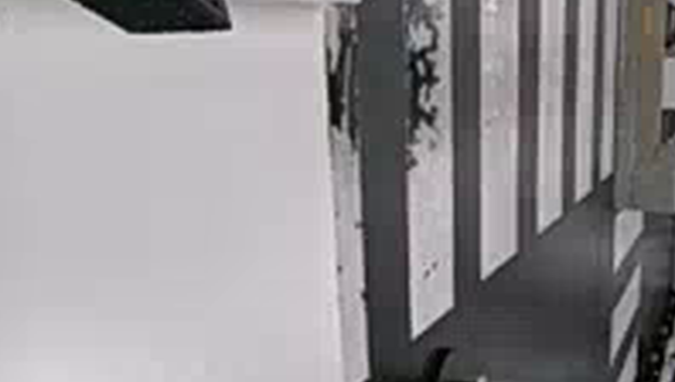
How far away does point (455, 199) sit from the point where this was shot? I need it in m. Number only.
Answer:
2.94
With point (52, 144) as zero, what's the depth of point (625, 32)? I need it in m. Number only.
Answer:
5.69
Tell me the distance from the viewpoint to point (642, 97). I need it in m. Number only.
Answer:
6.65
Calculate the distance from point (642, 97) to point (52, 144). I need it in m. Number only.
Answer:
6.98
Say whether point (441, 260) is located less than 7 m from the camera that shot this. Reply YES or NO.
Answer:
YES.
